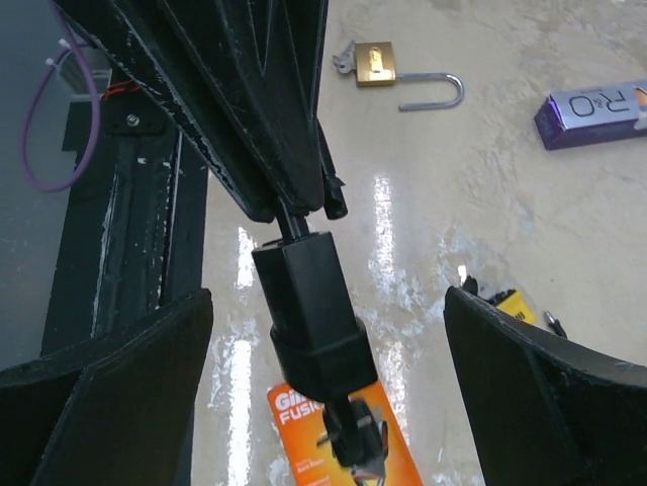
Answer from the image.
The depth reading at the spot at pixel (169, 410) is 10.9 cm.
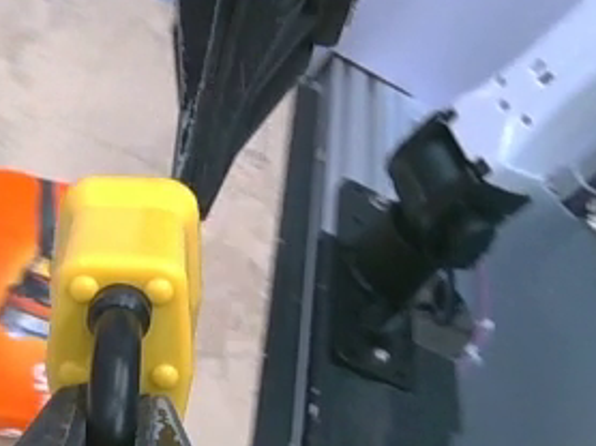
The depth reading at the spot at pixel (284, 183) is 71.0 cm.
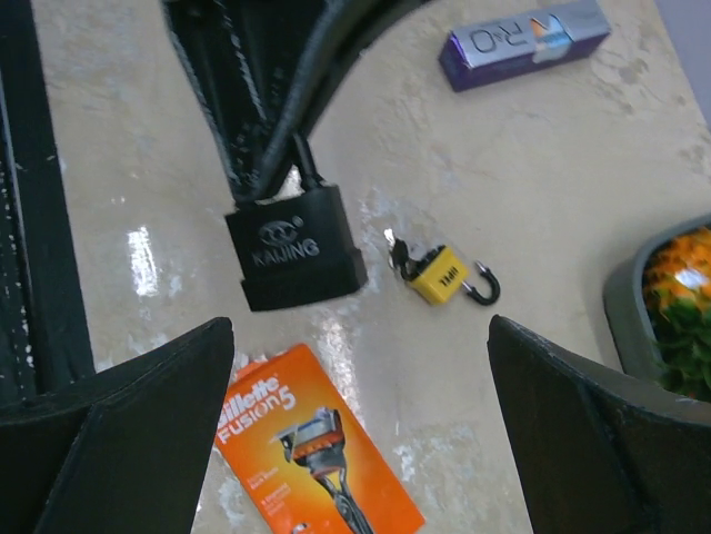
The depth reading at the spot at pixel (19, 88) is 37.8 cm.
